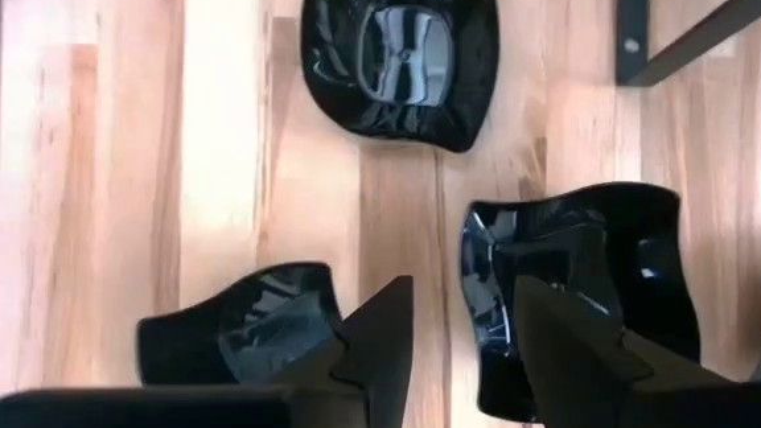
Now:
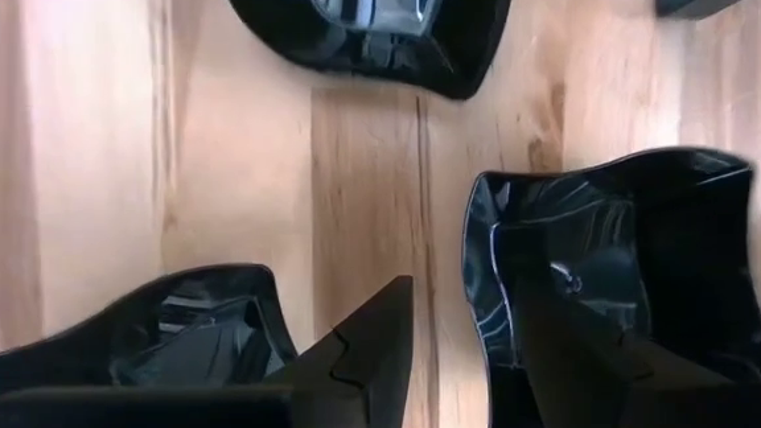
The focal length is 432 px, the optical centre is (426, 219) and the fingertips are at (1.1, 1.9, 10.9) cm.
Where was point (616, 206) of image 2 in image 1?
[582, 227]
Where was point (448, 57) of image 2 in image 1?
[451, 124]
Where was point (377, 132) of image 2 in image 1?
[406, 176]
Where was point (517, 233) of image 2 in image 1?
[508, 247]
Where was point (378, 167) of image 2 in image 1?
[407, 200]
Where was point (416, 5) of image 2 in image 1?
[435, 86]
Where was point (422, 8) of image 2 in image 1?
[438, 88]
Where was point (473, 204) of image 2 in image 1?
[468, 225]
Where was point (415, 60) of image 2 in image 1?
[431, 125]
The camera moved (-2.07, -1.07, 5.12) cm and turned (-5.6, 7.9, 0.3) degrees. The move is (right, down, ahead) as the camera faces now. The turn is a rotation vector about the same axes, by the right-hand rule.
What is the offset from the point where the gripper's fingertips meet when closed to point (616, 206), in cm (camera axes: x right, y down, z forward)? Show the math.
In image 1: (582, 227)
Lens distortion: small
With the camera's turn undone = (582, 227) rotated by (5.6, -7.9, -0.3) degrees = (518, 185)
Shift in x = 518 - 616 = -98 px
Pixels from centre = 518 - 426 = 92 px
Depth = (focal length · move right - pixels from centre · move ahead) / shift = (432 · (-2.07) - 92 · 5.12) / (-98) = (-894.24 - 471.04) / (-98) = -1365.28 / (-98) = 13.9 cm
Right of the camera = (x - centre x) · depth / focal length = (616 - 426) · 13.9 / 432 = 6.1 cm
Down from the camera = (y - centre y) · depth / focal length = (206 - 219) · 13.9 / 432 = -0.4 cm
From the fingertips = (right, down, depth) - fingertips = (6.1, -0.4, 13.9) - (1.1, 1.9, 10.9) = (5.0, -2.3, 3.0) cm
Between the fingers? no
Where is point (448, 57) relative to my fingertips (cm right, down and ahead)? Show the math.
In image 1: (451, 124)
Lens distortion: small
With the camera's turn undone = (451, 124) rotated by (5.6, -7.9, -0.3) degrees = (391, 78)
Shift in x = 391 - 448 = -57 px
Pixels from centre = 391 - 426 = -35 px
Depth = (focal length · move right - pixels from centre · move ahead) / shift = (432 · (-2.07) - (-35) · 5.12) / (-57) = (-894.24 - (-179.2)) / (-57) = -715.04 / (-57) = 12.5 cm
Right of the camera = (x - centre x) · depth / focal length = (448 - 426) · 12.5 / 432 = 0.6 cm
Down from the camera = (y - centre y) · depth / focal length = (57 - 219) · 12.5 / 432 = -4.7 cm
From the fingertips = (right, down, depth) - fingertips = (0.6, -4.7, 12.5) - (1.1, 1.9, 10.9) = (-0.5, -6.6, 1.6) cm
Between the fingers? no
